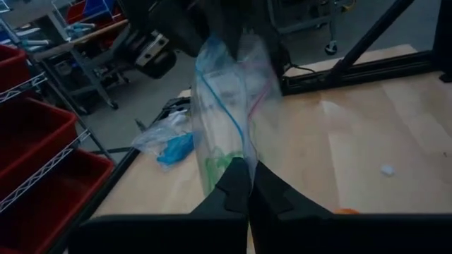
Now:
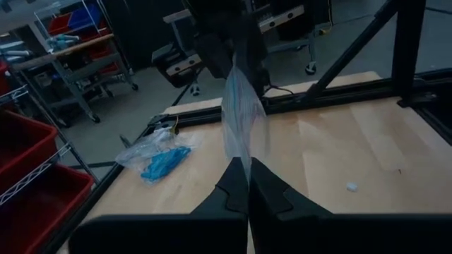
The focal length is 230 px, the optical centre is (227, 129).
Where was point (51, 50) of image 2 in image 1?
[69, 39]
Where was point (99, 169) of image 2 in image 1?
[119, 154]
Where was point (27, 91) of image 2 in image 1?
[46, 78]
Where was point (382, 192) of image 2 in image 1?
[424, 178]
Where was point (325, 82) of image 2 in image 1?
[352, 58]
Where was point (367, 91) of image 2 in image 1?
[402, 66]
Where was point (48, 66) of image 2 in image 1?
[67, 55]
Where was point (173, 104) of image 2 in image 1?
[189, 86]
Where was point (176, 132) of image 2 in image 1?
[192, 115]
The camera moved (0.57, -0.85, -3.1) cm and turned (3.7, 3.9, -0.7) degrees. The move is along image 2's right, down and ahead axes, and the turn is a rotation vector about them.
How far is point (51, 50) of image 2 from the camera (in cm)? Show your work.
In image 1: (69, 39)
Lens distortion: small
With the camera's turn undone = (69, 39) rotated by (-3.7, -3.9, 0.7) degrees = (50, 50)
Parallax in x = 50 − 51 = -1 px, too small to triangulate
Depth ≈ 348.6 cm
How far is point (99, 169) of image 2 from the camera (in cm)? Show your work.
In image 1: (119, 154)
Lens distortion: small
With the camera's turn undone = (119, 154) rotated by (-3.7, -3.9, 0.7) degrees = (98, 169)
Parallax in x = 98 − 99 = -1 px, too small to triangulate
Depth ≈ 206.3 cm
